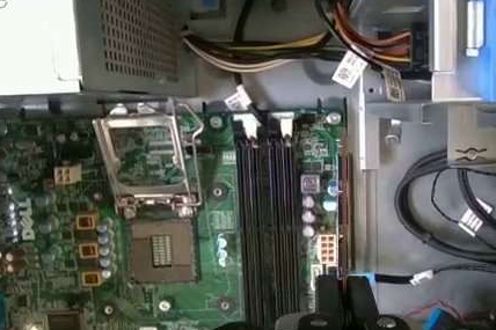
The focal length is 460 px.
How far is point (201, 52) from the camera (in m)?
0.265
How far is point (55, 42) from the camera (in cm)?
13.5
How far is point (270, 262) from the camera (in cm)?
28.7
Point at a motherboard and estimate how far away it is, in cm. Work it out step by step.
Location: (116, 278)
Edges: (2, 273), (340, 240)
Span in pixels = √((340 - 2)² + (273 - 240)²) = 340 px
Physical span ≈ 21.7 cm
Distance = focal length × physical span / span in pixels = 460 × 21.7 / 340 = 29.4 cm
